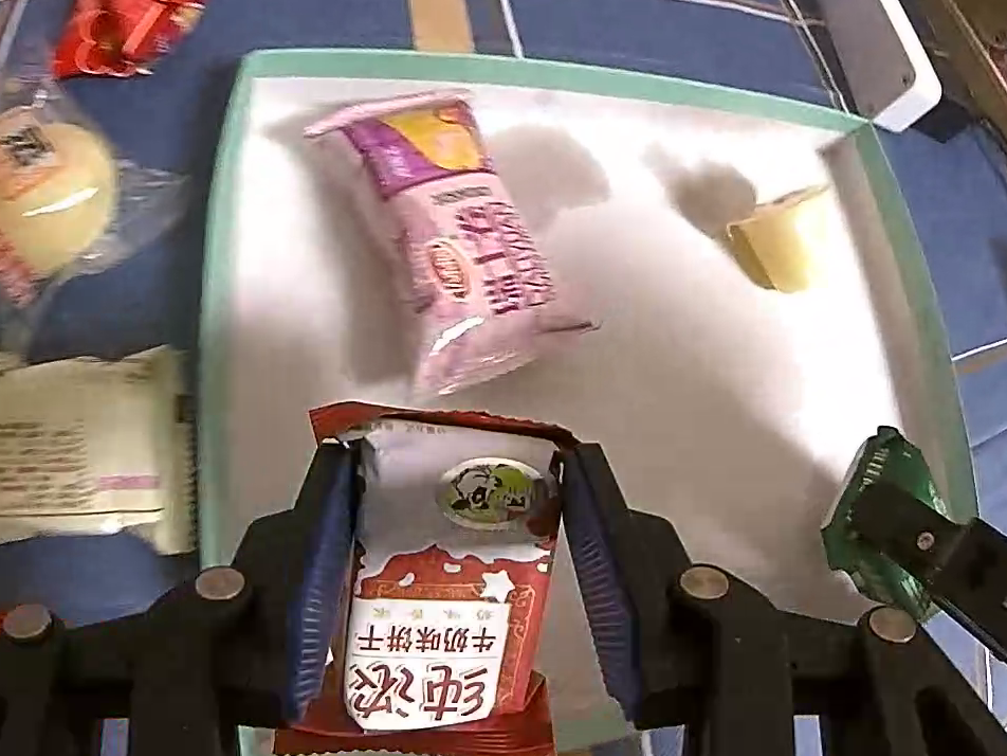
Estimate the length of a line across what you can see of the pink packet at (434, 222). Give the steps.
Actual size ≈ 9.8 cm
Edges: (375, 103), (509, 371)
Size in the image = sqrt((509 - 375)^2 + (371 - 103)^2) = 300 px
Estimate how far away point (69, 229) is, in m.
0.173
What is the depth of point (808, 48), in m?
0.330
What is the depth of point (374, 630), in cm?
10.7
